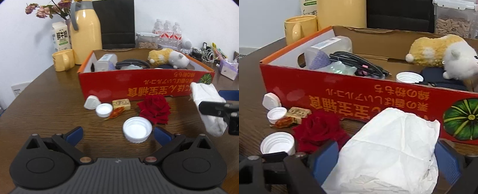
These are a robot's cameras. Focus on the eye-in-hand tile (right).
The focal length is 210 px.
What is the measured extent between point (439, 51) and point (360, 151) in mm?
258

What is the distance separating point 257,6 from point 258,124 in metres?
0.962

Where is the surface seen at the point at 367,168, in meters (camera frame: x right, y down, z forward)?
(0.005, 0.042, 0.121)

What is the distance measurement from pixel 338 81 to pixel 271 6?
92.1 cm

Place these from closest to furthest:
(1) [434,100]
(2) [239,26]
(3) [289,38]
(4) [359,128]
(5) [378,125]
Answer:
(5) [378,125] → (1) [434,100] → (4) [359,128] → (3) [289,38] → (2) [239,26]

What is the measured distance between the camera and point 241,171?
3.02 inches

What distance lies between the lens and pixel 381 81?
8.76 inches

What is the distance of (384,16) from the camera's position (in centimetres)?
60.7

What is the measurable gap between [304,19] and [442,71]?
17.08 inches

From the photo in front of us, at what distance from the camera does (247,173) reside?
79mm

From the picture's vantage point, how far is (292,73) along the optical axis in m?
0.267

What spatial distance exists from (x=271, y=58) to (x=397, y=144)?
252 mm

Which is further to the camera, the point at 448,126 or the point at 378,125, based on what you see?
the point at 448,126

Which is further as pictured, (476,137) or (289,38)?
(289,38)

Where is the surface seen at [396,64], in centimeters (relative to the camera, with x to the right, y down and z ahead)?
(7.7, -6.6, 42.8)

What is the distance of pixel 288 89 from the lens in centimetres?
28.6

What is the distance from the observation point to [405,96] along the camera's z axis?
0.726 feet

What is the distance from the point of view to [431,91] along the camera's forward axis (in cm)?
20.6

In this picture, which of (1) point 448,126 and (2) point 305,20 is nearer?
(1) point 448,126

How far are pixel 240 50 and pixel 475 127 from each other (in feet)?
4.591

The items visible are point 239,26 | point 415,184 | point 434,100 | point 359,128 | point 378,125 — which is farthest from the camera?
point 239,26

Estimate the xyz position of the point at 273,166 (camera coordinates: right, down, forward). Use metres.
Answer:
(-0.039, 0.031, 0.089)

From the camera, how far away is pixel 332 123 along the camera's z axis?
0.240 meters
